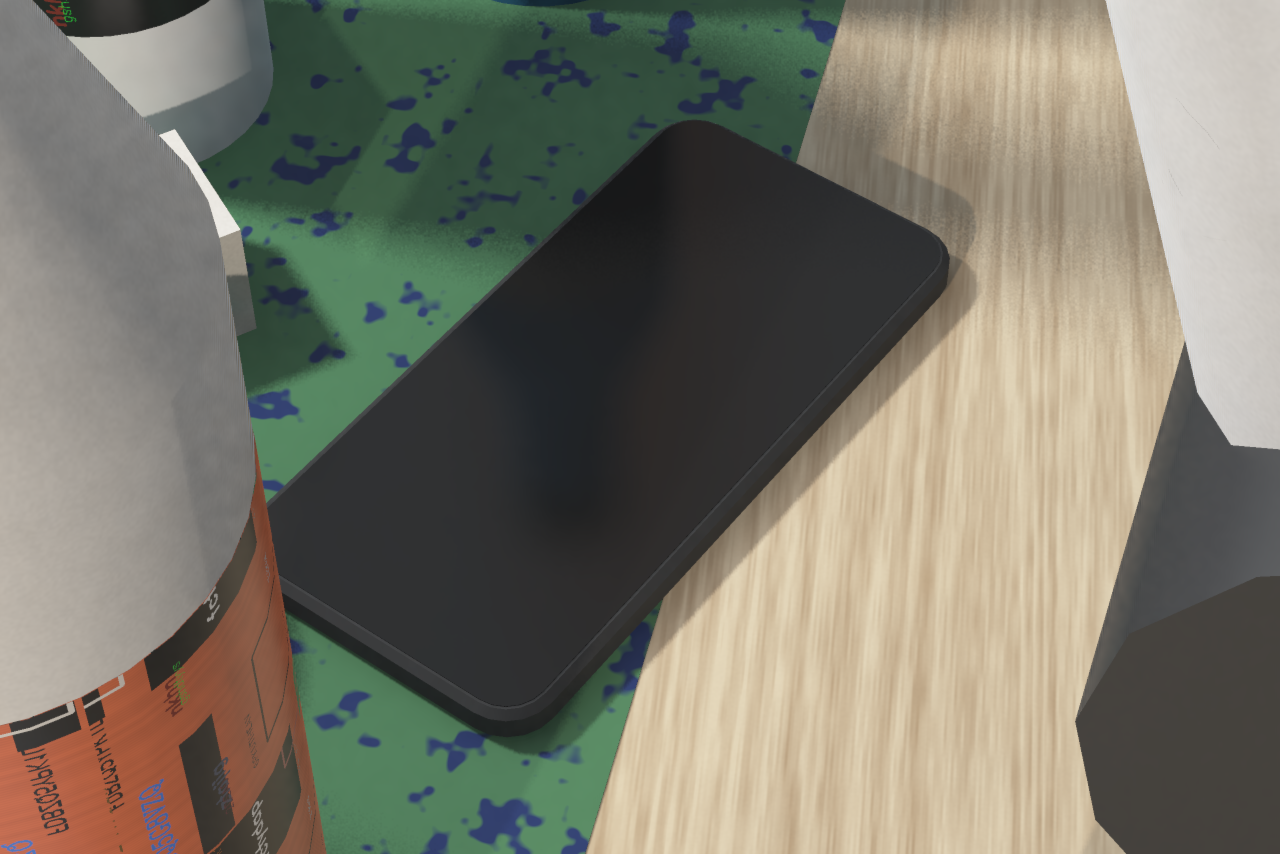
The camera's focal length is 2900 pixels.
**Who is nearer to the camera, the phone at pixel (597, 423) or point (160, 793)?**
point (160, 793)

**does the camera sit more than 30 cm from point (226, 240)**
Yes

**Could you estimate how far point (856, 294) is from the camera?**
57.7 cm from the camera.

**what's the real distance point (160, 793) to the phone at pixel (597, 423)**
Approximately 20.2 cm.

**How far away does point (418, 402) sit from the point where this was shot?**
Its depth is about 55.9 cm.

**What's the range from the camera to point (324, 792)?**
I'd say 51.2 cm.

